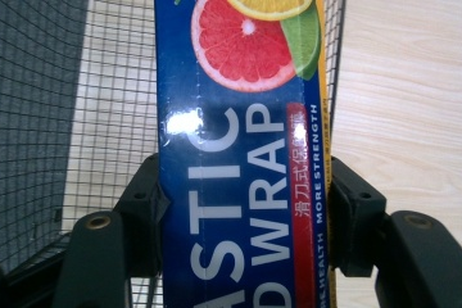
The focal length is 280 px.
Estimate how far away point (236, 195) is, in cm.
7.7
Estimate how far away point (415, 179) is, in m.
0.369
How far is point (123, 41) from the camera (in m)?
0.330
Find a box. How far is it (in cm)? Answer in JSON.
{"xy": [244, 157], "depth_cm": 7.8}
